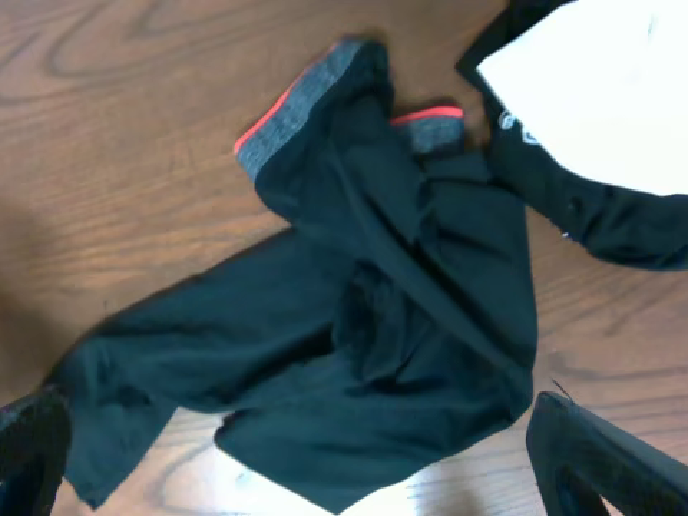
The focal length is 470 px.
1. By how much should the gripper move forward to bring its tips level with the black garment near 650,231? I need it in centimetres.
It's 25.8 centimetres.
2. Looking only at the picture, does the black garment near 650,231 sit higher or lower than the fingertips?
In the picture, the black garment near 650,231 appears higher than the fingertips.
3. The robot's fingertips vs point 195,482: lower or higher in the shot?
The robot's fingertips are higher in the shot.
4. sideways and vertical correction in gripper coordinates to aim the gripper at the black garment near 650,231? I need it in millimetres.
You'd move 266 millimetres to the right and 58 millimetres down.
